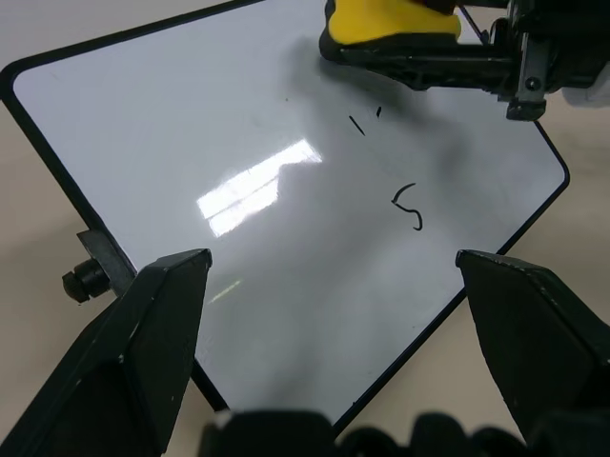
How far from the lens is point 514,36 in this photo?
15.9 cm

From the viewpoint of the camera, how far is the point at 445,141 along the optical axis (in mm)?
211

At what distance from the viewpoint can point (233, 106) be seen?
16.3 cm

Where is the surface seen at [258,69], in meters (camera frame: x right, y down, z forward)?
(-0.022, -0.074, 0.172)

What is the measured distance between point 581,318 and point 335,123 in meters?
0.141

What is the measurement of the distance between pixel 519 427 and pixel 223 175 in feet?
0.417

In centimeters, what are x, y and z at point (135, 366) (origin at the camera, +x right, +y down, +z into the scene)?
(-2.8, 2.2, 6.1)

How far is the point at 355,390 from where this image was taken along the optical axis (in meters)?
0.157

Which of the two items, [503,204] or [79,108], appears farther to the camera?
[503,204]

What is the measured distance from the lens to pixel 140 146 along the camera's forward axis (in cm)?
14.1

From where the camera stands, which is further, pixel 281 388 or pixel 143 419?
pixel 281 388

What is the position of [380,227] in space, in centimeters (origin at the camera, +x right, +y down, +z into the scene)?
(3.6, -0.1, 18.2)

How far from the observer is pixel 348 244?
0.173 metres

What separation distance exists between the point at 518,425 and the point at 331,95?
0.515ft

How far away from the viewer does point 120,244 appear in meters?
0.130

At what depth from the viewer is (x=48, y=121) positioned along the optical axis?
127 millimetres

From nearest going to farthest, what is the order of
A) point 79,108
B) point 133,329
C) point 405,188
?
point 133,329 → point 79,108 → point 405,188

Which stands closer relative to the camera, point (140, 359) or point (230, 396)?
point (140, 359)

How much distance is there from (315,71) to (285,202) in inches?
2.80

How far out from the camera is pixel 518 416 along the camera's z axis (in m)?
0.076

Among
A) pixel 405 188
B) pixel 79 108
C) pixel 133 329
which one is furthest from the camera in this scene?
pixel 405 188

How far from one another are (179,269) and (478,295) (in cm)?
7.4

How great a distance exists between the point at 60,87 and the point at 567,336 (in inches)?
6.45
